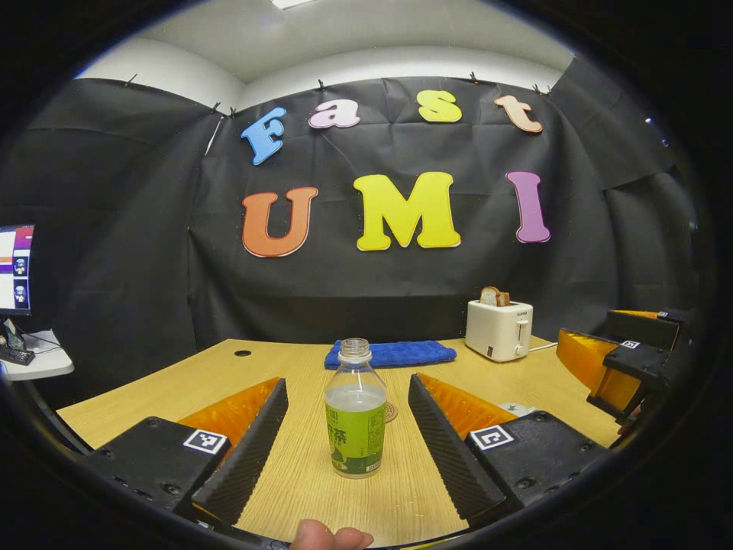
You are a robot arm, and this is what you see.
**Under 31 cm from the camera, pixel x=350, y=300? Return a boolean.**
false

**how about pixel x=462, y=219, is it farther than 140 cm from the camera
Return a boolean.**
false

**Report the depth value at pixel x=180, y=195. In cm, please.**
Roughly 72.5 cm from the viewpoint.

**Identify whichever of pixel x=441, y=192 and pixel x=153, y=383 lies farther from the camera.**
That's pixel x=441, y=192.

